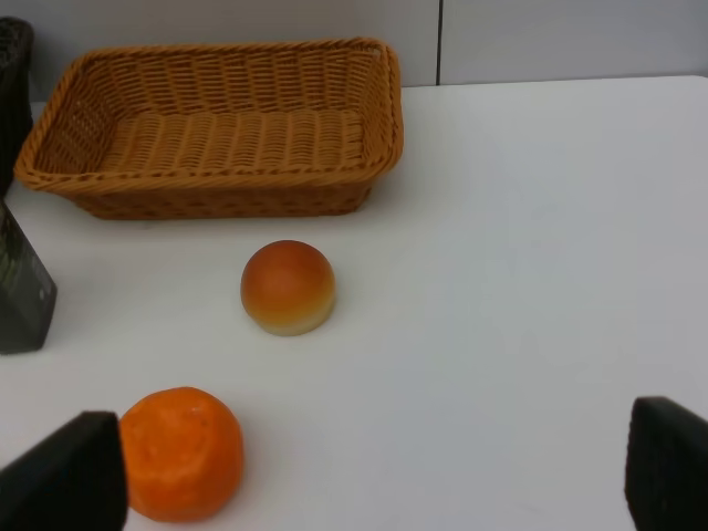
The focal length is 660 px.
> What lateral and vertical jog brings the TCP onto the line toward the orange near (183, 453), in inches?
Left: 3.8 inches, down: 6.1 inches.
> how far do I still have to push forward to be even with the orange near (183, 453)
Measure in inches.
7.8 inches.
